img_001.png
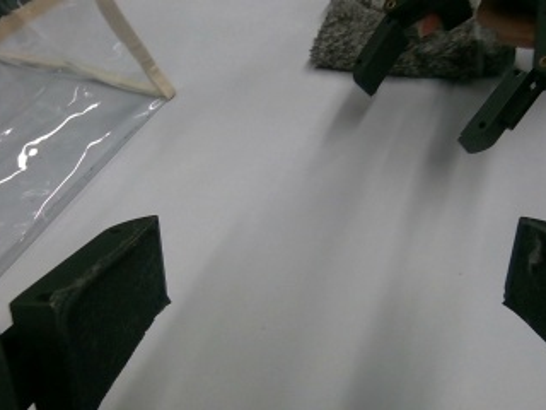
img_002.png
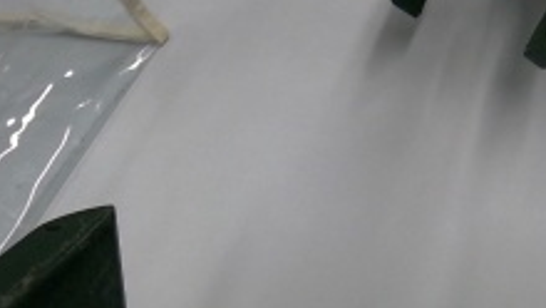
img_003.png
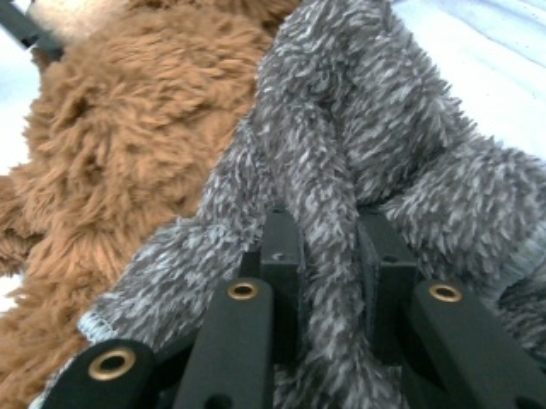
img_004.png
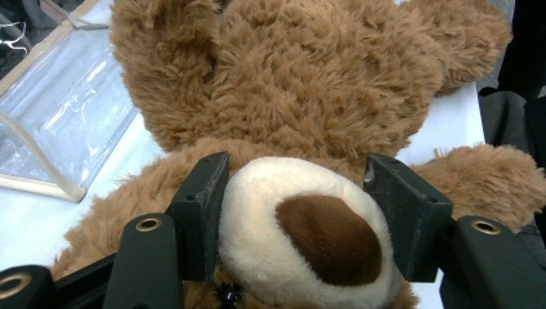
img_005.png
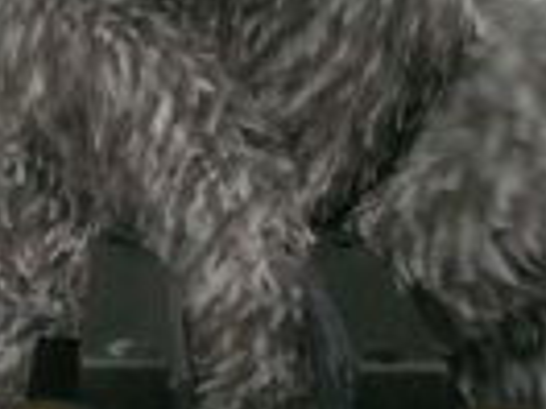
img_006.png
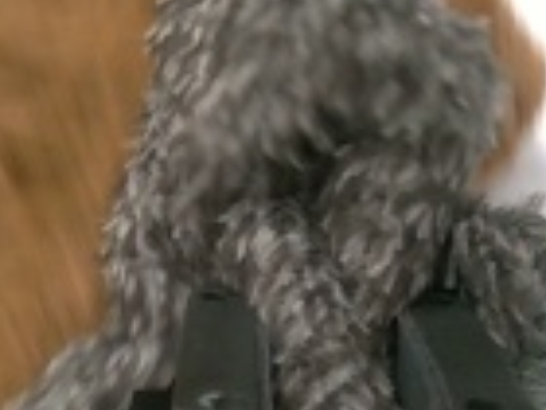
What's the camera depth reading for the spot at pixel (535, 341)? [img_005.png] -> approx. 93 millimeters
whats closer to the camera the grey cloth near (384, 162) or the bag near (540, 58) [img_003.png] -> the grey cloth
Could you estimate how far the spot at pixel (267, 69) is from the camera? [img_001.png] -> approx. 317 millimeters
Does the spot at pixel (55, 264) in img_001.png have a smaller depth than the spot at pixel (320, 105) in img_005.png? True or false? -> false
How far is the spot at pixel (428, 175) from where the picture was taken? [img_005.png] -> approx. 99 millimeters
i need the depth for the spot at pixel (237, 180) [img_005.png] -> approx. 92 millimeters
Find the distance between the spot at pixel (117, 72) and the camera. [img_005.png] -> approx. 93 millimeters
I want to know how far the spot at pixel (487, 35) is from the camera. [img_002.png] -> approx. 300 millimeters
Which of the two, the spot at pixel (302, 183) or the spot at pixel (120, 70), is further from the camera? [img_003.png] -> the spot at pixel (120, 70)
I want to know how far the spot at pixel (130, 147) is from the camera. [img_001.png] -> approx. 275 millimeters
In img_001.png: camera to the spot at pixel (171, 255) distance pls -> approx. 220 millimeters
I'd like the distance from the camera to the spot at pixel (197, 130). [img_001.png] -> approx. 279 millimeters
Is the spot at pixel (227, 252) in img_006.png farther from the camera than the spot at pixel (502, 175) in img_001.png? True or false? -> false
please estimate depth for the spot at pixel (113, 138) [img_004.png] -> approx. 268 millimeters
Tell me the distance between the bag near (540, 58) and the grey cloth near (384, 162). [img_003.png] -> approx. 266 millimeters
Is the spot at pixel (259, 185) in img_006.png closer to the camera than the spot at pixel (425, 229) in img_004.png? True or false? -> false
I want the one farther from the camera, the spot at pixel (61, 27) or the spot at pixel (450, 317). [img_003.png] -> the spot at pixel (61, 27)
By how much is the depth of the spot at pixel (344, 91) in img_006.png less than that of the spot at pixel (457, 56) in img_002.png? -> 194 millimeters
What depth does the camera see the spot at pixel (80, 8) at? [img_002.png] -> approx. 390 millimeters
